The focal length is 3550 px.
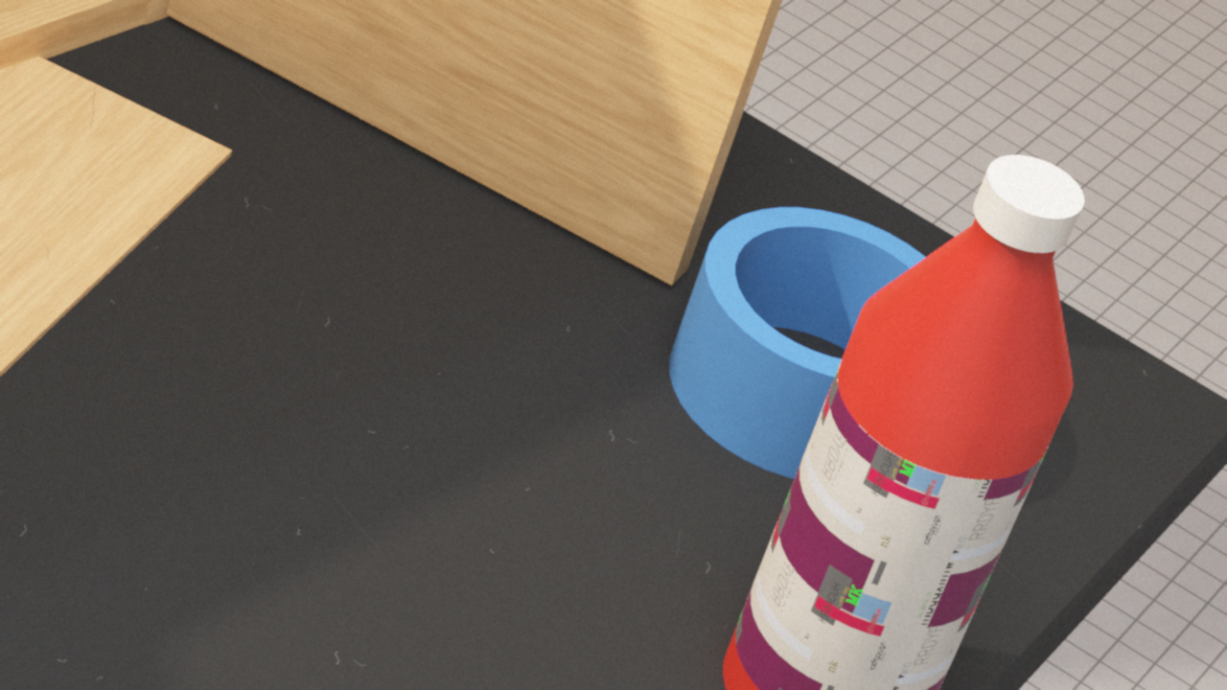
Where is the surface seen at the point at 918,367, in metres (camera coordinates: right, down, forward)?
(0.091, 0.007, 1.061)

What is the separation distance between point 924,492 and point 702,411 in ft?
0.652

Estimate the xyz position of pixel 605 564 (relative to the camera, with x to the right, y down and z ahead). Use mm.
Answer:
(-3, 74, 1197)

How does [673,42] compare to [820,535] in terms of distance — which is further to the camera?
[673,42]

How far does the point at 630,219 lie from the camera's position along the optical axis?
1.319 m

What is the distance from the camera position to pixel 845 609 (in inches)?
43.74

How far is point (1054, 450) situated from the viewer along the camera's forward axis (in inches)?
51.68

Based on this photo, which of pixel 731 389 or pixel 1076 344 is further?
pixel 1076 344

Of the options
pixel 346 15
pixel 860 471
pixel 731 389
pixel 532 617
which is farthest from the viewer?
pixel 346 15

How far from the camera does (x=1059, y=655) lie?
8.732 ft

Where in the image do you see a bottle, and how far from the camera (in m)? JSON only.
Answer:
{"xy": [919, 455], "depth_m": 1.071}

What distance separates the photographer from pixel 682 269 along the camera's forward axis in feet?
4.353

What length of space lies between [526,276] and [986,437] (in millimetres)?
289

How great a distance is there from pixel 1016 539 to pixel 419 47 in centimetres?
28.8

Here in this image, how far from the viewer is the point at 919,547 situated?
1.091 meters

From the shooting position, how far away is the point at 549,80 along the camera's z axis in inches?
51.41

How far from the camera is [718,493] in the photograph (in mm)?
1242

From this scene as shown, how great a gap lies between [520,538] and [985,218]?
23.0 cm
